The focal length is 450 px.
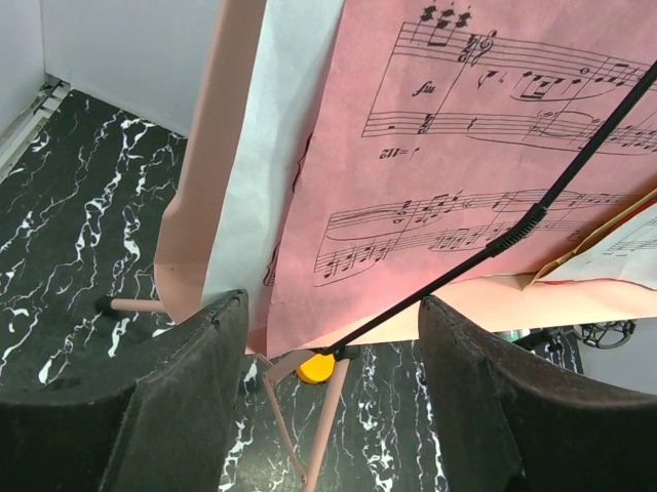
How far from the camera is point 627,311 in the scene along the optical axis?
27.0 cm

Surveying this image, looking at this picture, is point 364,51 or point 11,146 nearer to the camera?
point 364,51

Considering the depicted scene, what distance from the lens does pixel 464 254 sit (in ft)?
0.628

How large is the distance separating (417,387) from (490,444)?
683 mm

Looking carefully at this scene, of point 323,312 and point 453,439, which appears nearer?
point 453,439

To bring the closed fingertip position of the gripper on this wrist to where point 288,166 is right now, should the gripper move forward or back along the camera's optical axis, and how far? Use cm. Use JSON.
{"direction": "back", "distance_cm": 3.9}

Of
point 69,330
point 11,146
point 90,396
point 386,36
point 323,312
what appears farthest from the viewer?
point 11,146

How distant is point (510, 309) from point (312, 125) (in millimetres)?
171

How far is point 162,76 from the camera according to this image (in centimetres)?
66.7

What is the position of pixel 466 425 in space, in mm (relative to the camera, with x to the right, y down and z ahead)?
(29, 38, 91)

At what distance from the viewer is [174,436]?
82mm

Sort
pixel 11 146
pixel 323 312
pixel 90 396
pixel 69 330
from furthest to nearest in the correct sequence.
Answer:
pixel 11 146, pixel 69 330, pixel 323 312, pixel 90 396

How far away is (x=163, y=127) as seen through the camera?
2.438 feet

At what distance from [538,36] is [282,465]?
0.582 metres

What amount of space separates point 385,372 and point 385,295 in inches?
21.85

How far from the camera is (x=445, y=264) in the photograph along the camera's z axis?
0.194 meters

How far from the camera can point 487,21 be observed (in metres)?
0.096

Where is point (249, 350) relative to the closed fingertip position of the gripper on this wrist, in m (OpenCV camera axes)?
(-0.029, 0.018, 0.009)

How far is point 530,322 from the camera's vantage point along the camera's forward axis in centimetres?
23.1

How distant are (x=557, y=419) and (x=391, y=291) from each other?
0.135 meters

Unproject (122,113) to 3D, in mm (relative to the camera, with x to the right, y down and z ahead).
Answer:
(-330, -214, 719)

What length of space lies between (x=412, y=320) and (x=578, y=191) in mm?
87

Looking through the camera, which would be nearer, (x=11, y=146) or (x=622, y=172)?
(x=622, y=172)

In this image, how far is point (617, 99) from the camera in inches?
5.14

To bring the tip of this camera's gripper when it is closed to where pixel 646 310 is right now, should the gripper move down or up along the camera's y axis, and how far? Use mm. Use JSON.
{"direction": "down", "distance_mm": 22}

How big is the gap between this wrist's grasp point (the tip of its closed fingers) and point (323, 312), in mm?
21

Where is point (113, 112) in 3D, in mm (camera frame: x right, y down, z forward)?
(-341, -213, 710)
